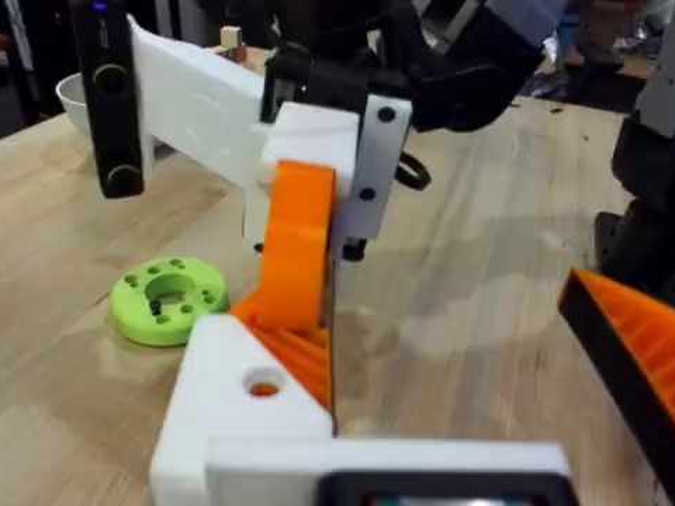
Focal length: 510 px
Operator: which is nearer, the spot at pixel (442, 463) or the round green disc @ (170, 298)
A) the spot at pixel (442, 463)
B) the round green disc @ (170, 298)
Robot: A)
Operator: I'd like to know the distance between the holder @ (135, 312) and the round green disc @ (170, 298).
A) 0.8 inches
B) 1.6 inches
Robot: B)
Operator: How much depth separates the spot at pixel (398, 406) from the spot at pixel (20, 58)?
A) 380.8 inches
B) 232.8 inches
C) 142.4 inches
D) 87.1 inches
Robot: D)
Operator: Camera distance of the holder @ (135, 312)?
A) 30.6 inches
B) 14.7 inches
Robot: B)
